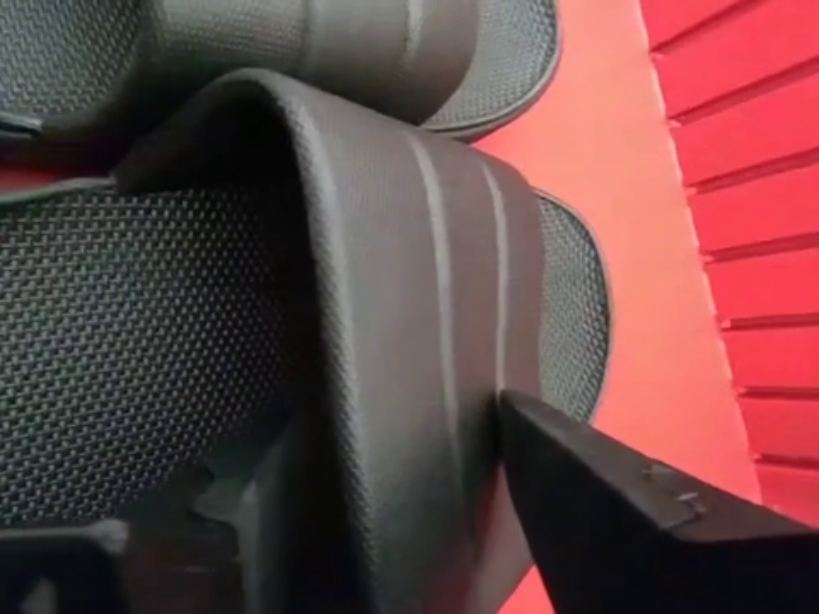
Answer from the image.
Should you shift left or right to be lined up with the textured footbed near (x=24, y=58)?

left

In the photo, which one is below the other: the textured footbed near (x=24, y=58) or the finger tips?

the finger tips

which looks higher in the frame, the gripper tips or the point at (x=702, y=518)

the gripper tips

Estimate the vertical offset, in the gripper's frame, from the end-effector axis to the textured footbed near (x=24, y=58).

up 6.5 cm

